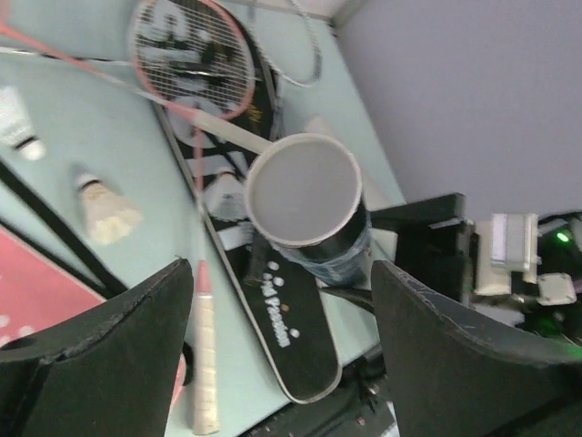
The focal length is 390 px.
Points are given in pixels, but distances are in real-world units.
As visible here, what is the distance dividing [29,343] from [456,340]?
0.267ft

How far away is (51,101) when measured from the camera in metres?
0.491

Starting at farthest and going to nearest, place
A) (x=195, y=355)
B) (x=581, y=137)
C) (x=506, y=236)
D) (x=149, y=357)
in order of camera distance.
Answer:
(x=581, y=137) > (x=195, y=355) > (x=506, y=236) > (x=149, y=357)

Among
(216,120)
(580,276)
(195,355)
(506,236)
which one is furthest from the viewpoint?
(216,120)

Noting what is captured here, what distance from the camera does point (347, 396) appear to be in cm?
60.5

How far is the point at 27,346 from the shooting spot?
0.069 m

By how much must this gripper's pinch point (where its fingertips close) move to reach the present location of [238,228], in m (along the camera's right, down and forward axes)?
(-0.072, -0.003, 0.428)

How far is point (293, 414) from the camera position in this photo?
1.782 feet

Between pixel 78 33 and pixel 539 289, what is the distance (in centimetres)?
63.2

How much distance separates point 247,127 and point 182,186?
17.1cm

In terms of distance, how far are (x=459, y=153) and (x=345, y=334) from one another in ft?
1.567

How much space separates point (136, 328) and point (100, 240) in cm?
42.5

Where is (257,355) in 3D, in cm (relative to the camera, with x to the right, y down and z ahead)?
(-4.7, 19.1, 54.3)

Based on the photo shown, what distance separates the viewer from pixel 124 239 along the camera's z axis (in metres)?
0.491

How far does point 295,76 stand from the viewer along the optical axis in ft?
2.613

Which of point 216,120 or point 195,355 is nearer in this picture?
point 195,355

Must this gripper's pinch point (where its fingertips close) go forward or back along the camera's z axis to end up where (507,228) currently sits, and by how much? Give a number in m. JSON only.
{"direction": "forward", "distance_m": 0.129}

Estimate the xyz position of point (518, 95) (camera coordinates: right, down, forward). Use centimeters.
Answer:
(43.6, -23.6, 75.1)

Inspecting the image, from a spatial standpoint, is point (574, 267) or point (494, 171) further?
point (494, 171)

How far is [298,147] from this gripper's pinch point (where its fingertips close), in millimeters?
96

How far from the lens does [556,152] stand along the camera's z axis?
0.722 metres

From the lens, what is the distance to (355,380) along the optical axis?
2.053ft

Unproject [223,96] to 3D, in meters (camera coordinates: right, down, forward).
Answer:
(-0.113, -0.203, 0.647)

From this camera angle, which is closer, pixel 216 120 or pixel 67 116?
pixel 67 116

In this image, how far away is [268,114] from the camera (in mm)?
696

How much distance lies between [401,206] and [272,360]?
29.8 centimetres

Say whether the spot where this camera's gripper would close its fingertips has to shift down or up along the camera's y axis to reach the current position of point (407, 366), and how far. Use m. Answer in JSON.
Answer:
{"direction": "down", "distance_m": 0.021}
